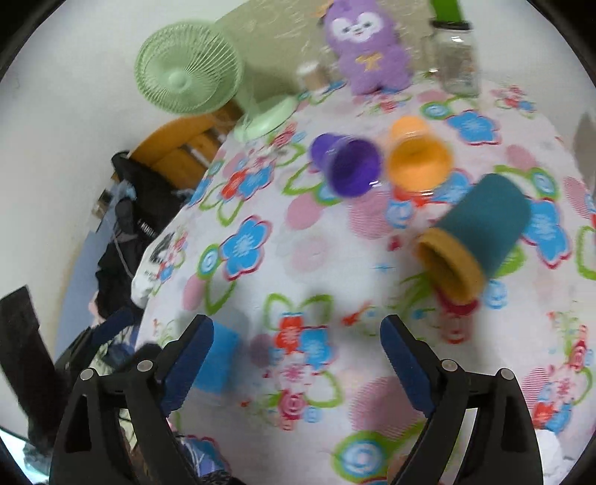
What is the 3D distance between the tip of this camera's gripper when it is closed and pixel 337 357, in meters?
0.09

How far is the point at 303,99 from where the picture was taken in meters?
0.44

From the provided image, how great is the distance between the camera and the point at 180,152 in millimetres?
731

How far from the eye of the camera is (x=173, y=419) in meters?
0.23

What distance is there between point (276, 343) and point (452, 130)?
35.0 cm

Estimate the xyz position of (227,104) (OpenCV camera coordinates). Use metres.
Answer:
(-0.191, -0.417, 0.516)

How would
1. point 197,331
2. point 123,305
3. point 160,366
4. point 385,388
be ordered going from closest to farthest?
point 160,366 → point 197,331 → point 385,388 → point 123,305

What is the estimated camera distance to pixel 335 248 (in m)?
0.24

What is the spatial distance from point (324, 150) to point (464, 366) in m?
0.24

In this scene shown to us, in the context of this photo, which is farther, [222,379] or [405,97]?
[405,97]

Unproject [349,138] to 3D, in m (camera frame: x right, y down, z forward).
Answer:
(0.052, -0.113, 0.199)

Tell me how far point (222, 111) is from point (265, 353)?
0.61 m

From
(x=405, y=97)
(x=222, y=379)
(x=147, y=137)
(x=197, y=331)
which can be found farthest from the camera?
(x=147, y=137)

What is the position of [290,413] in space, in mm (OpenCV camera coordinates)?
(-5, 149, 180)

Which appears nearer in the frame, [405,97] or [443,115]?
[443,115]

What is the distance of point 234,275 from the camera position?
29.0cm

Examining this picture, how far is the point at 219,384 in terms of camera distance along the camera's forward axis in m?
0.23

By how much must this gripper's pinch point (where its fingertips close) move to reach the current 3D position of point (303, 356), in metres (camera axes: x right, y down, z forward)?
(0.006, 0.059, 0.072)

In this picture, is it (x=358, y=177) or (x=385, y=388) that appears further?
(x=358, y=177)

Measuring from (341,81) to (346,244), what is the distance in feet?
1.41

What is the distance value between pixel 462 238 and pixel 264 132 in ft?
1.42

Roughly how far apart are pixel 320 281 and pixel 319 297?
0.054 ft

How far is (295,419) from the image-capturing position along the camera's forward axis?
17.5 cm

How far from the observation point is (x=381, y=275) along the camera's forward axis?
0.658 feet

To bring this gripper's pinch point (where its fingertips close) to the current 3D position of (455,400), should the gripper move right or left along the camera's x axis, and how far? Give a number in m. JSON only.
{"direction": "right", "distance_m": 0.050}

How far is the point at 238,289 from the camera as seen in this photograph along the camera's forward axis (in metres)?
0.28

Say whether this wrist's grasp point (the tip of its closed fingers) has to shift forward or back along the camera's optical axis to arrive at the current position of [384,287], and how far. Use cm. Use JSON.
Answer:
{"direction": "forward", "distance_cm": 6.5}
